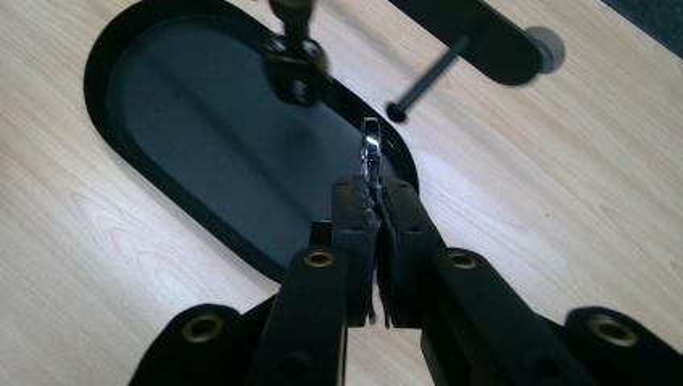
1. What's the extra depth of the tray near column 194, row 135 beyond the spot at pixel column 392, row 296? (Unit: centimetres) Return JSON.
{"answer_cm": 21.5}
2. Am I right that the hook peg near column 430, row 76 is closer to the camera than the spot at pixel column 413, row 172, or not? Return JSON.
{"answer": true}
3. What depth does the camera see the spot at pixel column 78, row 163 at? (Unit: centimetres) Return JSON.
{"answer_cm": 29.2}
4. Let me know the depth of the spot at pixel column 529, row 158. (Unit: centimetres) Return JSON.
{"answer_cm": 31.4}
